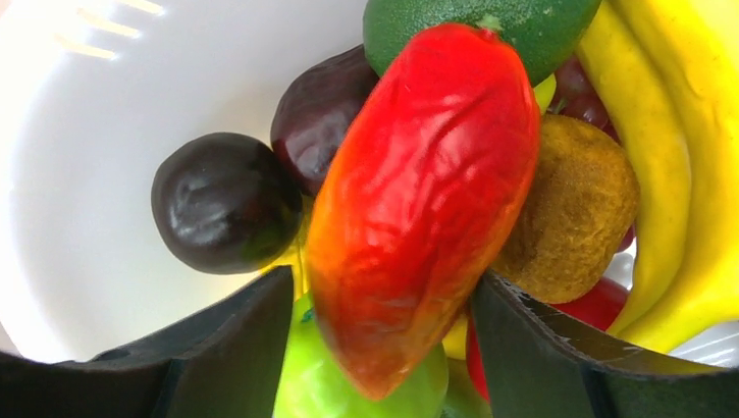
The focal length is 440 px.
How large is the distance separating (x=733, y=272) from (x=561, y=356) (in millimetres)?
86

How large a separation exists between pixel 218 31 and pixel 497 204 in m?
0.110

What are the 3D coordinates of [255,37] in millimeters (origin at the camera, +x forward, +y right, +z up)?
(160, -41, 62)

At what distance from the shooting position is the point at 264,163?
0.186 meters

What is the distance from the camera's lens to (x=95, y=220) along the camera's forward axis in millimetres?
177

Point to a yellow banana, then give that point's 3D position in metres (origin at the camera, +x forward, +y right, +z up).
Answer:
(723, 155), at (0.121, 0.102, 0.015)

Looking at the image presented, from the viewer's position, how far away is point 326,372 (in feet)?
0.551

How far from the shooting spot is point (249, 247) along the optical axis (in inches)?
7.25

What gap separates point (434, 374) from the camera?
186 millimetres

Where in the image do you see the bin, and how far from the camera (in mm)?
(60, 165), 159 mm

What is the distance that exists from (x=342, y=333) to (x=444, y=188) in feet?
0.177

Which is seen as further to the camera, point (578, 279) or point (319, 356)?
point (319, 356)

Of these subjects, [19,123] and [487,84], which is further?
[19,123]

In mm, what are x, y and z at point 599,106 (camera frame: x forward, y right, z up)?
(165, 89, 39)

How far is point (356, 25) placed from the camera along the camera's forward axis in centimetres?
17.7

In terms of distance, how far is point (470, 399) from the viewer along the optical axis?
0.219 metres

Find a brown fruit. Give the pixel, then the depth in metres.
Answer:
(575, 211), 0.140 metres

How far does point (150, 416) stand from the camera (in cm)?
6.0

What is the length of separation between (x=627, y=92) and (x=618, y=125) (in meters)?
0.013

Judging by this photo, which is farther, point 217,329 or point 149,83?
point 149,83
